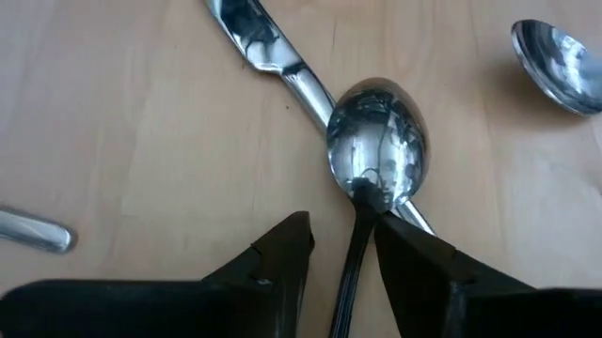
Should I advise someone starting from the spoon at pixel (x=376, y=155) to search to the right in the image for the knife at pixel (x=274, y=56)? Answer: no
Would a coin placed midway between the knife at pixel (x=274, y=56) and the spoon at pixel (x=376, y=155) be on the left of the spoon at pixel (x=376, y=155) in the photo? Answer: yes
